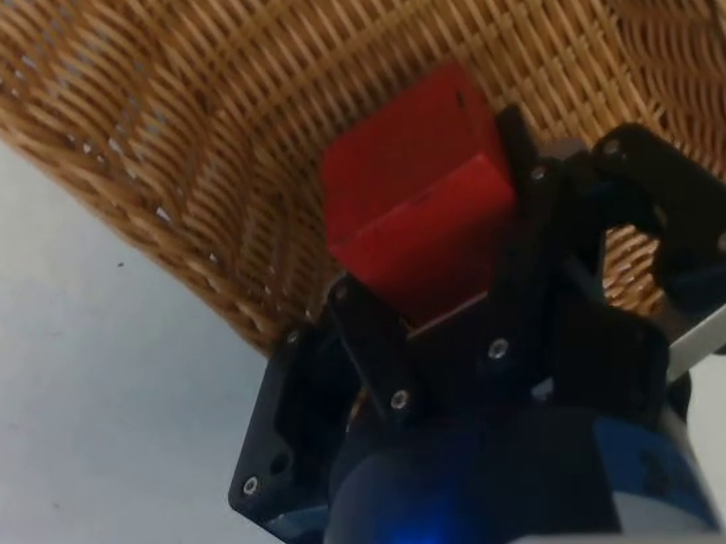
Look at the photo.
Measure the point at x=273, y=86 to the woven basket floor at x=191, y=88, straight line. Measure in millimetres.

27 mm.

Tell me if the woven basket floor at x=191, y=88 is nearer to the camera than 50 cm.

Yes.

